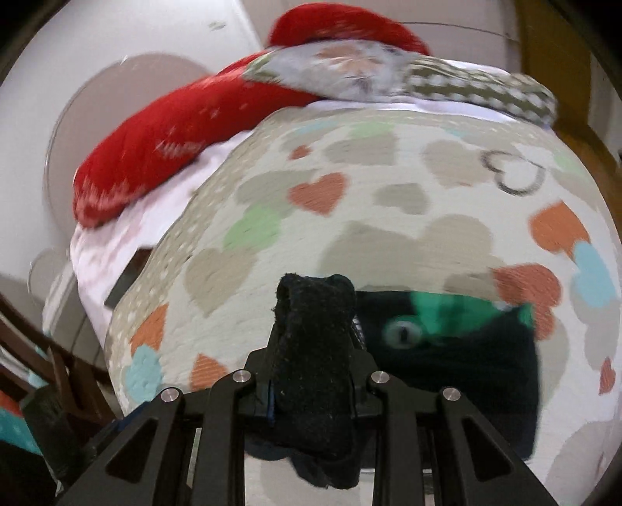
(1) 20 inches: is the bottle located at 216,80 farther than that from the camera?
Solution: bottle not visible
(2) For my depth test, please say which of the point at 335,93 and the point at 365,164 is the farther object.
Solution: point at 335,93
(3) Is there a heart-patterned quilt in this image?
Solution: yes
